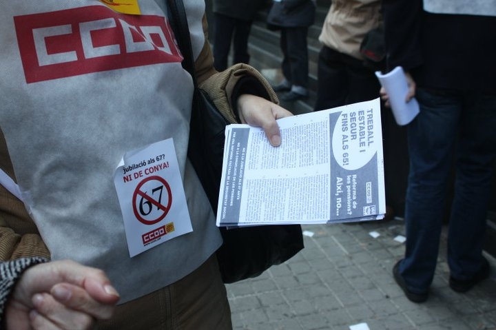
What's the range from the camera to the black shoe near column 405, row 289? No need to be exact. Don't use digits.
=> Eleven feet
